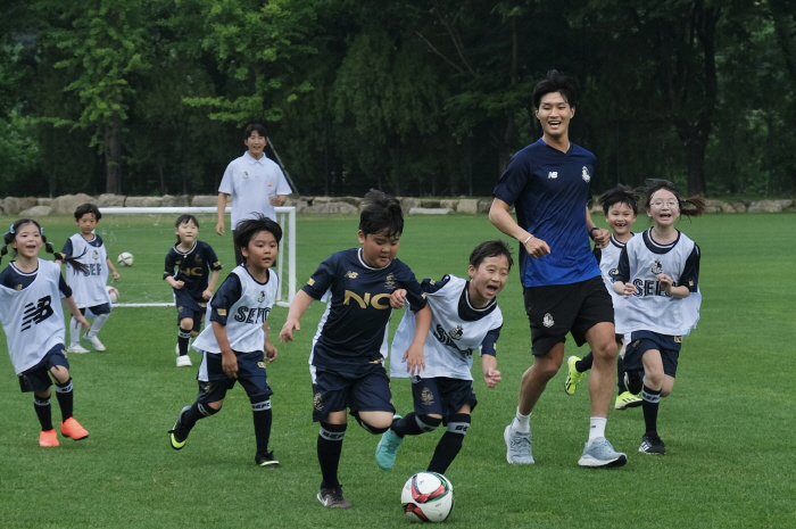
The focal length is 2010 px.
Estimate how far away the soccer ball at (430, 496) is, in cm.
895.9
